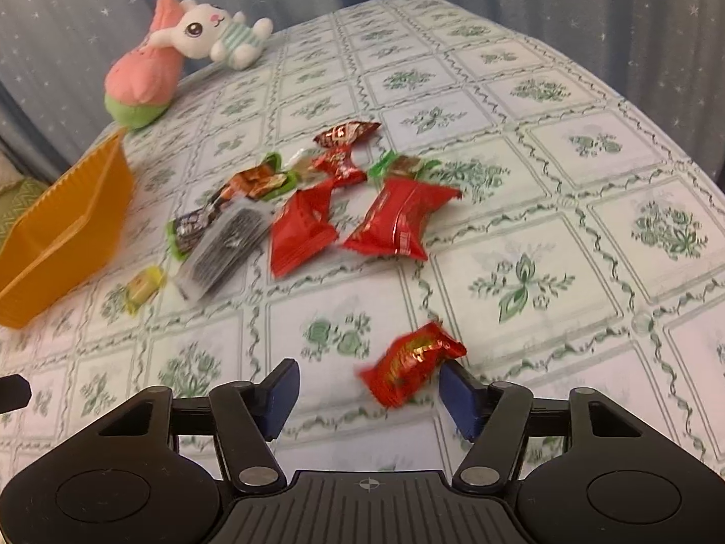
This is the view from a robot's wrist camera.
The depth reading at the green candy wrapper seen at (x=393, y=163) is 9.7 in.
